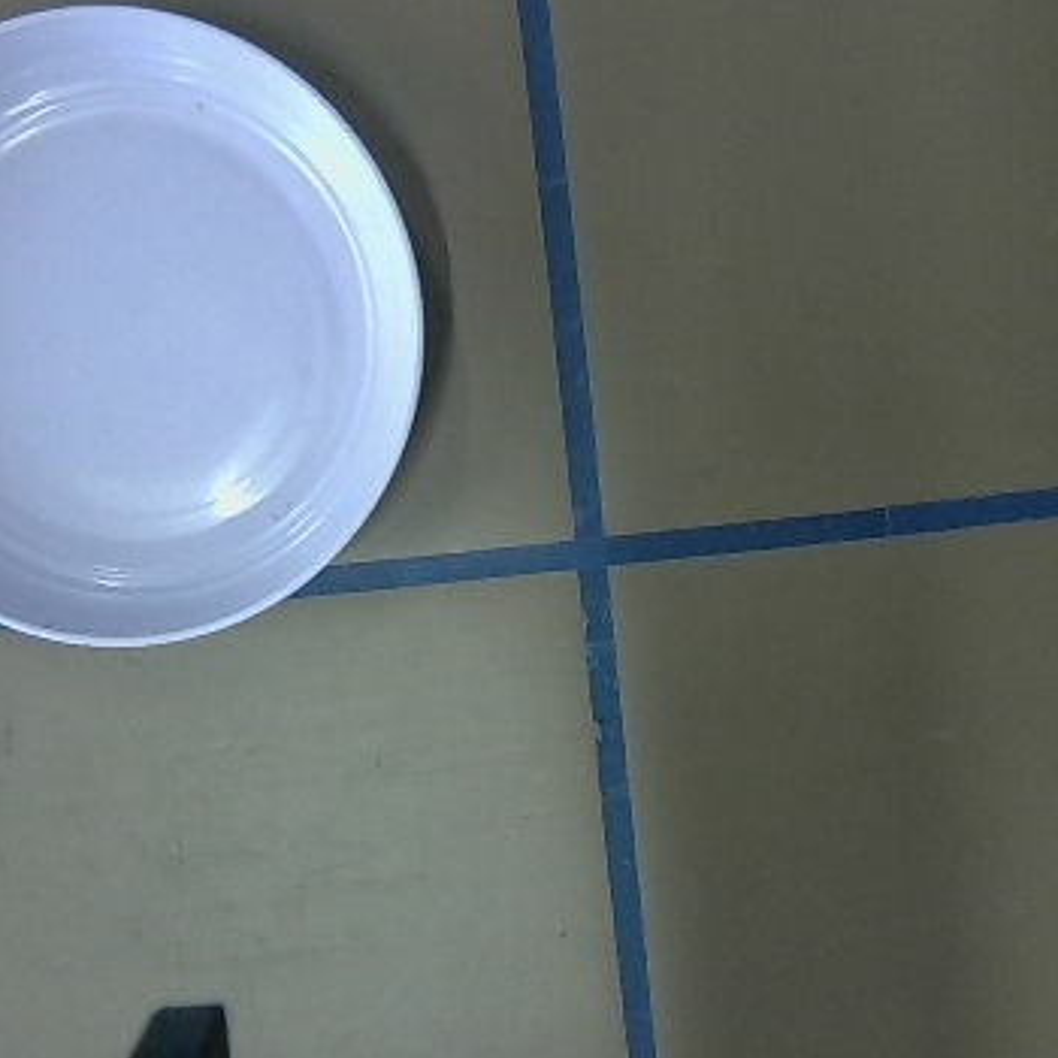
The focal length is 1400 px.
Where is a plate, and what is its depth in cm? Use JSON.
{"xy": [110, 300], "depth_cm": 46.1}
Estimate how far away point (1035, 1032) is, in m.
0.48
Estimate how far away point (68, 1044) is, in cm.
49.0
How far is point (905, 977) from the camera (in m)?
0.48
